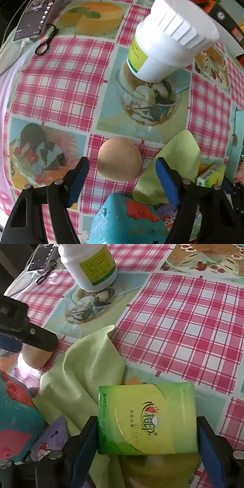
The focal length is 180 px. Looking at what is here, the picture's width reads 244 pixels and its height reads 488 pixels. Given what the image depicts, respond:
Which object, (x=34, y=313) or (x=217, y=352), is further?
(x=34, y=313)

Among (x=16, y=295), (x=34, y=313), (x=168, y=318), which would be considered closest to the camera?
(x=168, y=318)

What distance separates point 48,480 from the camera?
58 mm

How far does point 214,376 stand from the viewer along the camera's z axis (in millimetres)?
129

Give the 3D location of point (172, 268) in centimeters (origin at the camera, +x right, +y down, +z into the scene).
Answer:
(6.1, -12.4, 20.0)

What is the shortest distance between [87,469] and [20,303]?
11.5 cm

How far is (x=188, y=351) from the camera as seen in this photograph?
14.6 cm

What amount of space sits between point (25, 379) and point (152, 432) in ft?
0.585

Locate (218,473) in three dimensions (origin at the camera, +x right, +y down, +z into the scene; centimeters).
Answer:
(4.1, 4.8, 6.2)

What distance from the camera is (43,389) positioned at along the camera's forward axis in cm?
17.1

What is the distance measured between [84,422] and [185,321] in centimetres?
12.7

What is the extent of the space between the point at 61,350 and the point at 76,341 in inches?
0.83

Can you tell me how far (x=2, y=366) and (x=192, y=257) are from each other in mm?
313

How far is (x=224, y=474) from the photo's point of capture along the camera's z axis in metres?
0.057

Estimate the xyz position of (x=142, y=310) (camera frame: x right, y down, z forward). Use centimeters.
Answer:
(2.1, -5.9, 18.5)

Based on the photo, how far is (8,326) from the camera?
10.6cm

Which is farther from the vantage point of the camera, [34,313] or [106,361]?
[34,313]

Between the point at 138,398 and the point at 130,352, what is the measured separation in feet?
0.204

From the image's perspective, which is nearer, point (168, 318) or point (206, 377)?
point (206, 377)

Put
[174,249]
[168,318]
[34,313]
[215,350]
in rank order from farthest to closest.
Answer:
1. [34,313]
2. [174,249]
3. [168,318]
4. [215,350]

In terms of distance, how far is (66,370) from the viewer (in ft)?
0.545

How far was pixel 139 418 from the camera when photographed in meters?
0.106

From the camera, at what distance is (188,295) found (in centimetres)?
17.4
